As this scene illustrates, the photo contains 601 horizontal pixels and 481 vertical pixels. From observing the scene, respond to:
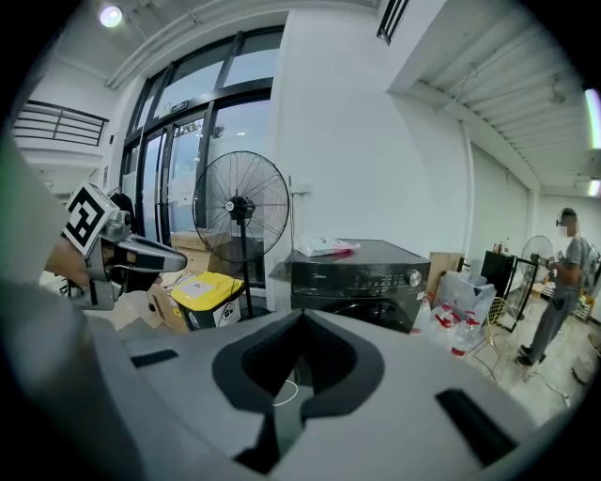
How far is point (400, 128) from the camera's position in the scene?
1039 mm

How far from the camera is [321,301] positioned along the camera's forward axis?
52.2cm

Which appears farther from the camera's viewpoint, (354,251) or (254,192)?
(254,192)

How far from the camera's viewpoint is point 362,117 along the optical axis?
1052 mm

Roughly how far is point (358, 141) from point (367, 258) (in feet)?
3.749

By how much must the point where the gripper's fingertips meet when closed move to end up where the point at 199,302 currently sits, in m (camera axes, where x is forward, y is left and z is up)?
(0.553, 0.578, -0.303)

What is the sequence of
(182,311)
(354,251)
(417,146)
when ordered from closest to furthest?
(354,251), (182,311), (417,146)

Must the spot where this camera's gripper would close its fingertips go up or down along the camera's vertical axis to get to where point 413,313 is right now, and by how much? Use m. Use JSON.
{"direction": "down", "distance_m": 0.294}

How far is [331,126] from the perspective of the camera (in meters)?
1.088

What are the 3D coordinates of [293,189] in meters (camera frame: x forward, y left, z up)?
(1.205, 0.085, 0.436)

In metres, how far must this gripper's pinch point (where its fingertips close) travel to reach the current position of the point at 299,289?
0.444

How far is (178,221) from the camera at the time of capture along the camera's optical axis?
1673 millimetres

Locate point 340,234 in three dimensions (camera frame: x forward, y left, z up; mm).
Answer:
(1250, -333, 42)

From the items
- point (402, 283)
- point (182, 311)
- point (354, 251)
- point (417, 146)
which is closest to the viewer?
point (402, 283)

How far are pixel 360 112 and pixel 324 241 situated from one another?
4.545 feet

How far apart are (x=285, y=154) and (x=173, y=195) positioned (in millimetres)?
1801

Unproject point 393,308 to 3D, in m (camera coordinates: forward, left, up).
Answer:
(0.509, -0.385, -0.295)

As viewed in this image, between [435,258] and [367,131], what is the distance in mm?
1499

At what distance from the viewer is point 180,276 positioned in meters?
0.907

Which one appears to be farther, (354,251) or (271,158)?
(271,158)

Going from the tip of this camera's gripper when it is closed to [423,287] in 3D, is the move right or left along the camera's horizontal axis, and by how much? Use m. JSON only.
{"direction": "right", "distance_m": 0.532}

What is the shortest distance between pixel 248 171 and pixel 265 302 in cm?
136.7

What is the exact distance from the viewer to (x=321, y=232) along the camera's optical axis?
1256 millimetres

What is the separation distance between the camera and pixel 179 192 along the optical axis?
158.2 centimetres

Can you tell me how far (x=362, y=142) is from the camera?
1.099 meters

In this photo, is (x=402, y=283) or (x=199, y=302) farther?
(x=199, y=302)

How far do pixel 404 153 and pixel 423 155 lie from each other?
247 millimetres
